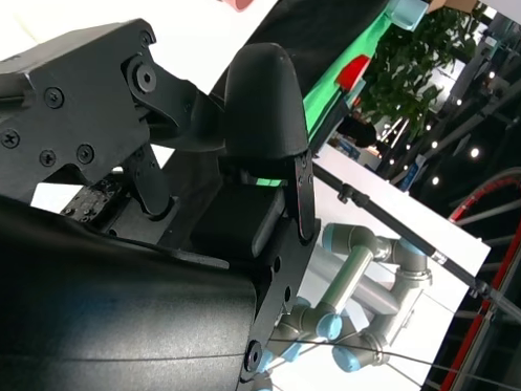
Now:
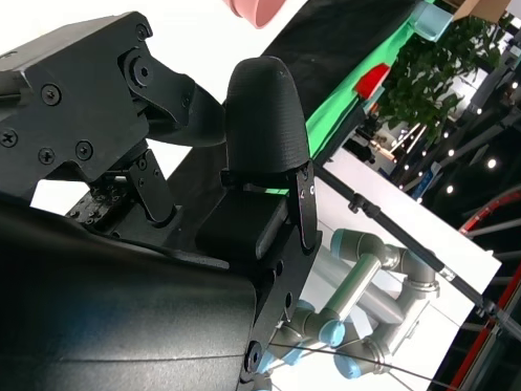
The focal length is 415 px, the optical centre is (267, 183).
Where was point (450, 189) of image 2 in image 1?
[435, 180]
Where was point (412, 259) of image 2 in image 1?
[403, 249]
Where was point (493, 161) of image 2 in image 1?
[475, 151]
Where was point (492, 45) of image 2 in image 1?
[467, 36]
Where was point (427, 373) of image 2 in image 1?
[426, 358]
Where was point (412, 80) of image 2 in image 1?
[392, 74]
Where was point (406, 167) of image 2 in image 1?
[391, 161]
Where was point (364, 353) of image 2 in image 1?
[362, 344]
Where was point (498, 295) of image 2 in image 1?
[490, 278]
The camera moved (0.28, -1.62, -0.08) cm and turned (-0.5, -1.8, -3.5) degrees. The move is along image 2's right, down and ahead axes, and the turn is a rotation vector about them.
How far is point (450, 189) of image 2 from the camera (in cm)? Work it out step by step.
In image 1: (435, 180)
Lens distortion: small
With the camera's turn undone = (435, 180) rotated by (0.5, 1.8, 3.5) degrees = (450, 187)
Disparity in y = 187 - 189 = -2 px, too small to triangulate
Depth by eye ≈ 460.2 cm
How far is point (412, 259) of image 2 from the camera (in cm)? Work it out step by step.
In image 1: (403, 249)
Lens distortion: small
With the camera's turn undone = (403, 249) rotated by (0.5, 1.8, 3.5) degrees = (413, 255)
Disparity in y = 255 - 259 = -4 px, too small to triangulate
Depth by eye ≈ 149.3 cm
